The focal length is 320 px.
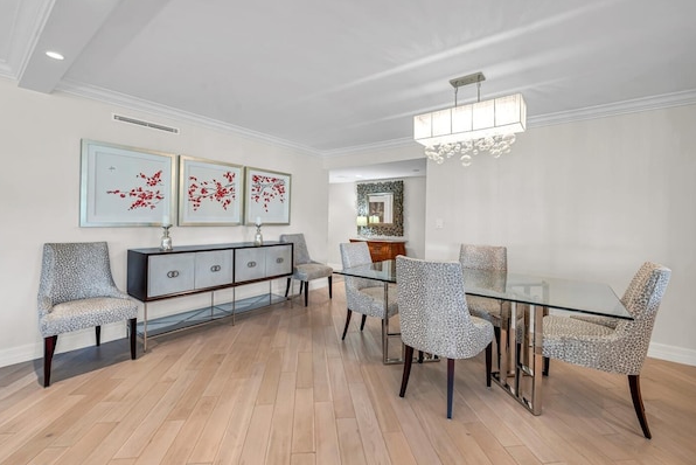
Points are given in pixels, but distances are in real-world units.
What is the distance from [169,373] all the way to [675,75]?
14.9 feet

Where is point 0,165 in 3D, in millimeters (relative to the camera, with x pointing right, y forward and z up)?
(-2679, 2437, 516)

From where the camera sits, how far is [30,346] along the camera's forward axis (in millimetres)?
2609

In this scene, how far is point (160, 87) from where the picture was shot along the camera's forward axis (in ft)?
9.27

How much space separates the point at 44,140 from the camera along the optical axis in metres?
2.65

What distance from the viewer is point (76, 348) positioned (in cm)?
284

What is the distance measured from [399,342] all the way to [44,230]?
3.32 metres

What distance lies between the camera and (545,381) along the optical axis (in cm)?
247

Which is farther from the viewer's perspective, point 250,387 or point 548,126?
point 548,126

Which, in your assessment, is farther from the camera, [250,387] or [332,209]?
[332,209]

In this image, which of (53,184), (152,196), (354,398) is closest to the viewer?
(354,398)

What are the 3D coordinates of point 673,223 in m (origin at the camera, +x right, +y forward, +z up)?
(2.94, 2.93, 0.08)

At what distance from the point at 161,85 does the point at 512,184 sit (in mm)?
3701

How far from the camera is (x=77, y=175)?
2822 millimetres

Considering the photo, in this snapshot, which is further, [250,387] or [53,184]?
[53,184]

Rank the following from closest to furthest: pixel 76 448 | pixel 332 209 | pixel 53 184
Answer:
pixel 76 448 → pixel 53 184 → pixel 332 209

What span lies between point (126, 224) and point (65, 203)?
1.60 feet

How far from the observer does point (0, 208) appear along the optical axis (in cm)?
244

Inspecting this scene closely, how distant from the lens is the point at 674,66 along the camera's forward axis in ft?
7.77

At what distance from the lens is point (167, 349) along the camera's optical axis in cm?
290

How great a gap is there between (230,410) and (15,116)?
9.28 feet

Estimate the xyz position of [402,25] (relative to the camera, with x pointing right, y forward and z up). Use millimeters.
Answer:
(315, 1887, 1208)

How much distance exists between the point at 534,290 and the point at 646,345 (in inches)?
24.4
